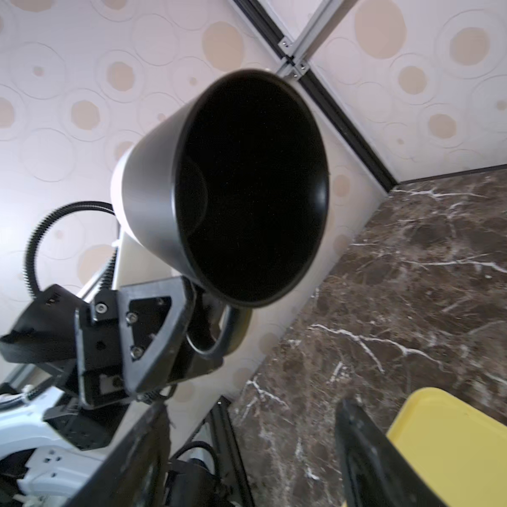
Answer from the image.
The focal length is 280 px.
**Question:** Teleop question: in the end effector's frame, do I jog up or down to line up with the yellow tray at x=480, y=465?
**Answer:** Down

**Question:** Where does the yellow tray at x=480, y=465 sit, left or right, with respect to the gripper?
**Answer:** Right

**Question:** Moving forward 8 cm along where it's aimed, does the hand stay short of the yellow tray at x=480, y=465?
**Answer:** Yes

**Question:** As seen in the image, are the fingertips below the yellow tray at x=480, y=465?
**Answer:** No

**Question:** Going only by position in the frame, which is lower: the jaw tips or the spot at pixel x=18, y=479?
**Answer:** The spot at pixel x=18, y=479

